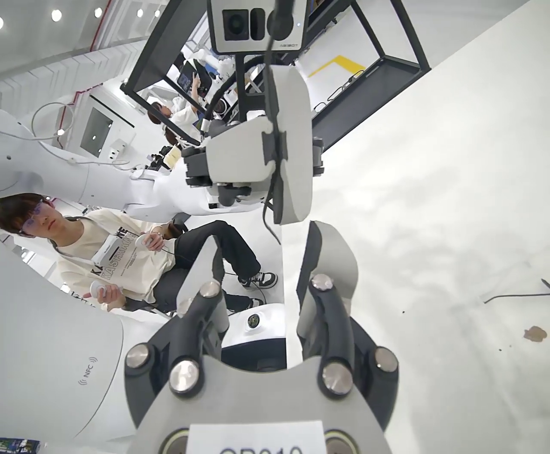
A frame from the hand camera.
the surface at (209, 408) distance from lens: 51 mm
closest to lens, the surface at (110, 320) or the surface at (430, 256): The surface at (430, 256)
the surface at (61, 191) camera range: 316 mm
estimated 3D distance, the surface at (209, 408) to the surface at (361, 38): 3124 mm
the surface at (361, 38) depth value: 2112 mm
